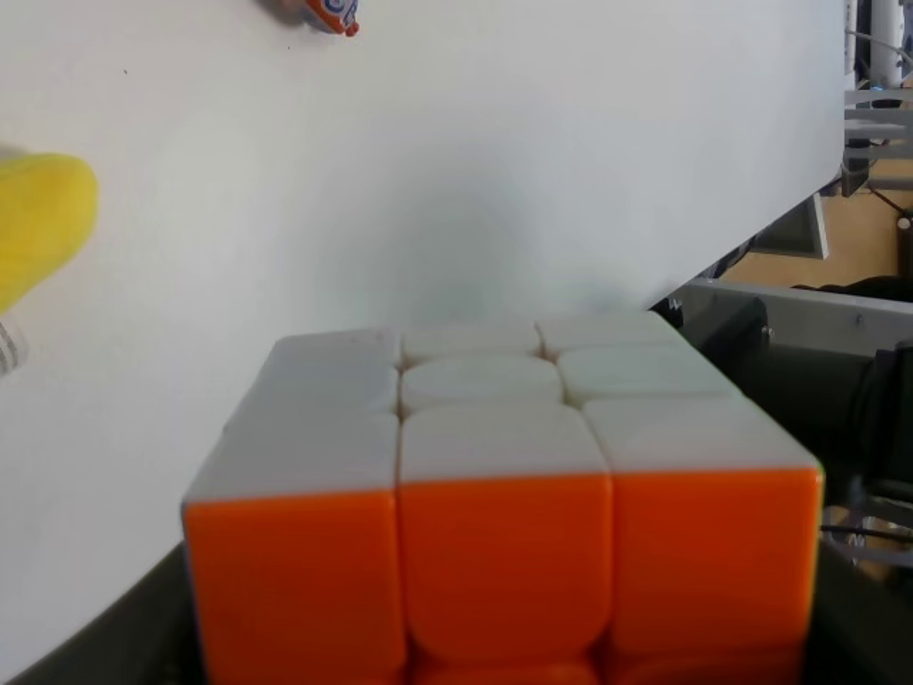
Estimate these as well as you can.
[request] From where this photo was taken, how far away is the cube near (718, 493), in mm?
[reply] 72 millimeters
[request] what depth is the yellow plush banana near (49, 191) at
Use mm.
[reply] 271 millimeters
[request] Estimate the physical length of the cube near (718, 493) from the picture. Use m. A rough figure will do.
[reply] 0.02 meters
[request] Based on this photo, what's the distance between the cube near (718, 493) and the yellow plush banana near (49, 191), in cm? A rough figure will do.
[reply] 25 centimeters
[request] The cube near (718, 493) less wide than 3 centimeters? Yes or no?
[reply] Yes
